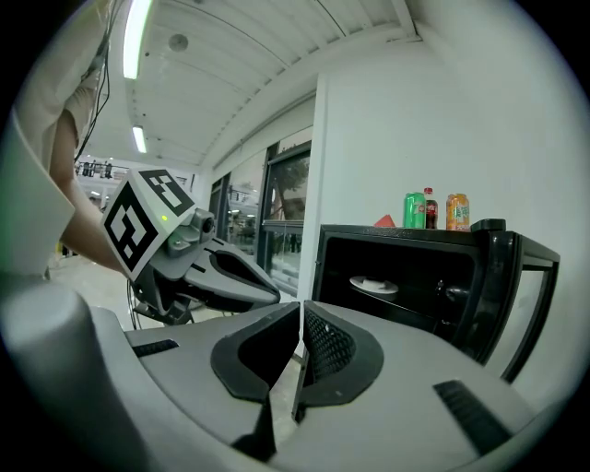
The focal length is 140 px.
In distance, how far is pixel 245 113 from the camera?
169.9 cm

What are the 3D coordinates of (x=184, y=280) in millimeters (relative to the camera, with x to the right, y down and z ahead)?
(-102, 38, 97)

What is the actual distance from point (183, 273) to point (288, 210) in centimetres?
140.9

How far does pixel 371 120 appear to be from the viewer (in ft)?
1.99

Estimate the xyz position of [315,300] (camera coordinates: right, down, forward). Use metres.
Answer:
(0.040, 0.181, 0.377)

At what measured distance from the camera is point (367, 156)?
638 mm

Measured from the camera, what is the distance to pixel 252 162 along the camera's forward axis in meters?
1.93

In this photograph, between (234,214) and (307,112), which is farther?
(234,214)

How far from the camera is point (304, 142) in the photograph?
130.0cm

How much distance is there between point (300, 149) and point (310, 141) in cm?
13.5

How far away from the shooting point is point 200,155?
9.511 feet

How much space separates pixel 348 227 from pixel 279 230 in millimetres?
1181

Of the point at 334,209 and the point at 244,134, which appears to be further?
the point at 244,134

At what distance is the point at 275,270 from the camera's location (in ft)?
5.42

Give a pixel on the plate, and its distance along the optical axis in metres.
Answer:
(374, 286), 0.352 metres

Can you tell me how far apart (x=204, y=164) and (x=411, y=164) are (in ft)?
15.21

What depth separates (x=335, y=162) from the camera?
2.502 ft

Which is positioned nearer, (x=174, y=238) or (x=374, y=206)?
(x=174, y=238)
